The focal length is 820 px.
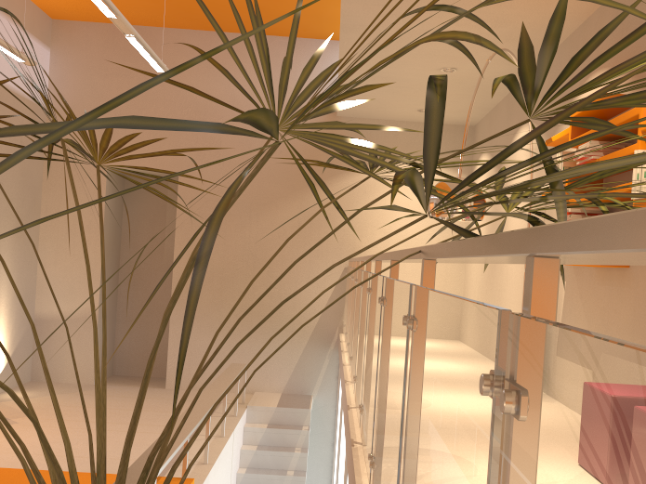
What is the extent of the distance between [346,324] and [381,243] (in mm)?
2078

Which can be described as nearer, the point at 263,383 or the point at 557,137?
the point at 557,137

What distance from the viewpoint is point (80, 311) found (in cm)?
994

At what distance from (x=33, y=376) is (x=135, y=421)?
888 cm

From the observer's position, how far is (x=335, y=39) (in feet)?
32.6

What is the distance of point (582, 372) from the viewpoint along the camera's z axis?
1.88 feet

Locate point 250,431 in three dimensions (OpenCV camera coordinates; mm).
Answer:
(-769, 2016, 8729)

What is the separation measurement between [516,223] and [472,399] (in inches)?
254

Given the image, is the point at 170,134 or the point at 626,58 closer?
the point at 626,58

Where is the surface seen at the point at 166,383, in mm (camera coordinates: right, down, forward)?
(-1866, 1694, 9903)

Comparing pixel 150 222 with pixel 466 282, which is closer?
pixel 466 282

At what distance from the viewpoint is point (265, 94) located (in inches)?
93.6

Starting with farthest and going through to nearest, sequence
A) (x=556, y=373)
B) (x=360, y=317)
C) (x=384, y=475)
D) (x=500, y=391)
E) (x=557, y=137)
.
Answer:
1. (x=557, y=137)
2. (x=360, y=317)
3. (x=384, y=475)
4. (x=500, y=391)
5. (x=556, y=373)

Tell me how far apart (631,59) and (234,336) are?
349 inches

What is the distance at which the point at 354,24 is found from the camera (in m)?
6.12

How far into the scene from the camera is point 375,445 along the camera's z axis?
2.69m

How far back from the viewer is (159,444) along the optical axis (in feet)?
5.80

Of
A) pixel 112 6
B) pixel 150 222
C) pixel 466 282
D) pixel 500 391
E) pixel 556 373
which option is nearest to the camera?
pixel 556 373

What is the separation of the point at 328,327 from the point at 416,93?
3.10m

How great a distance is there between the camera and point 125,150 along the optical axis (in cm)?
267

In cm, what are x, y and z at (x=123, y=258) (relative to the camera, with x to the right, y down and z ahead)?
(-258, 22, 1080)

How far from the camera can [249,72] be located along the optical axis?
32.8ft

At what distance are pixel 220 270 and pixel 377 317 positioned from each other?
7071 mm
